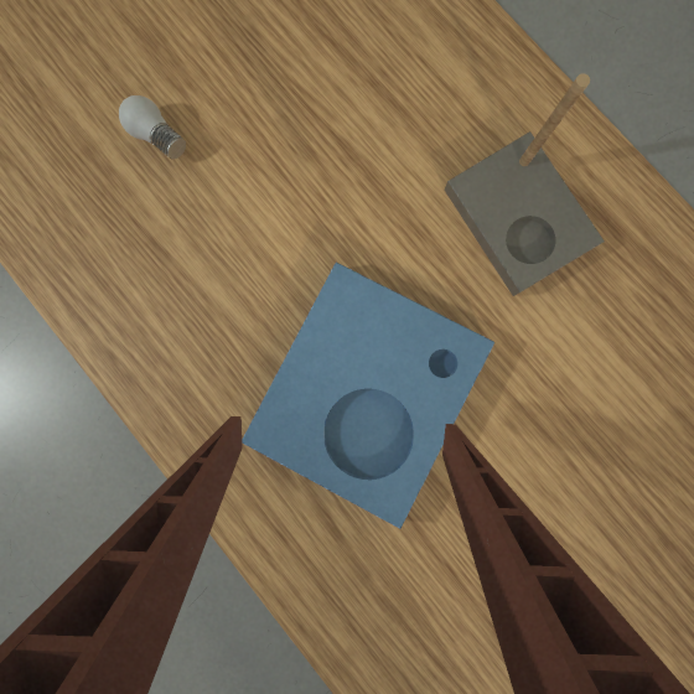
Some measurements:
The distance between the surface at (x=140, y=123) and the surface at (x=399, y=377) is 0.170 m.
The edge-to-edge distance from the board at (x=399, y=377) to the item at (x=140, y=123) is 0.096 m.
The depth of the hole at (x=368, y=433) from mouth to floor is 0.006 m.
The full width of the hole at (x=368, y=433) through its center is 0.040 m.
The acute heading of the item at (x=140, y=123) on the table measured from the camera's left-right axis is 41°.
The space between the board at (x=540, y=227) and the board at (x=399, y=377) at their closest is 0.026 m.
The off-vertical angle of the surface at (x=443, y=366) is 90°.
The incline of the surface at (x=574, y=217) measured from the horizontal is 0°.
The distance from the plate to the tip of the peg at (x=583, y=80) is 0.058 m.
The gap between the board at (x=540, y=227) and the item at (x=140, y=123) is 0.128 m.
